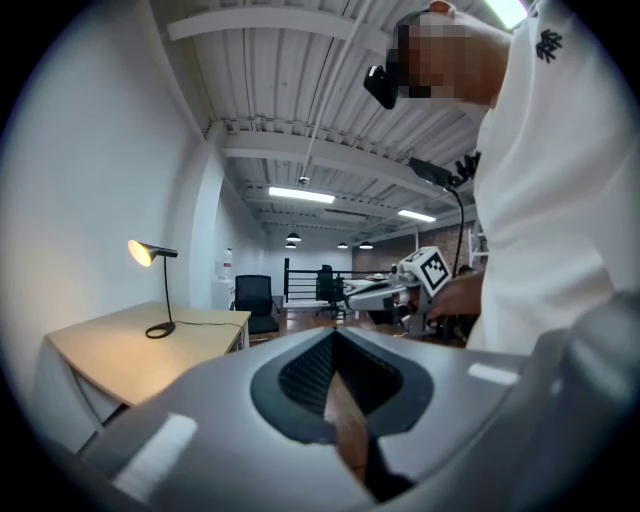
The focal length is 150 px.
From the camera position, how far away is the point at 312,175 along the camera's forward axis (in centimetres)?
267.6

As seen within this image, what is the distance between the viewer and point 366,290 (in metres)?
0.257

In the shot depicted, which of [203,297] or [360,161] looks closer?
[203,297]

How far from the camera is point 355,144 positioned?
1.904 meters

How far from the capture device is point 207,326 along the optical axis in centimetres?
67.6

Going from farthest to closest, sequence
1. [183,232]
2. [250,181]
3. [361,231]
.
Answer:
[361,231] → [250,181] → [183,232]

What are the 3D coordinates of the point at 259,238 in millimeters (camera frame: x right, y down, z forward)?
(-1780, -475, 4098)

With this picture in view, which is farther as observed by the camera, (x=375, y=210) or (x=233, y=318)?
(x=375, y=210)

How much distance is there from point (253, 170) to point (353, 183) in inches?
76.87

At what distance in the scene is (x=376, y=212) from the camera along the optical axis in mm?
3642

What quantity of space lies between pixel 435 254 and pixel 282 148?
6.964ft

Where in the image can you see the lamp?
[152, 257]

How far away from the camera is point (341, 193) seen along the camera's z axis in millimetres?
3262

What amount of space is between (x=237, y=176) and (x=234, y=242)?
50.17 inches

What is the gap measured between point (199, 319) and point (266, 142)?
81.32 inches

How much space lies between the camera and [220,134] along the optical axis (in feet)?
4.410

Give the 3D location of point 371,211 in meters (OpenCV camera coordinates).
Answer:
(1.247, -1.105, 3.632)

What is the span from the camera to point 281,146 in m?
1.678
